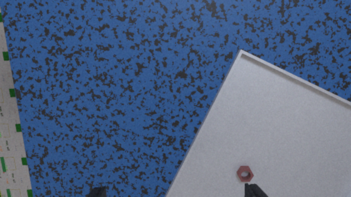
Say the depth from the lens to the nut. about 30.2 centimeters
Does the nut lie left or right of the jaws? right
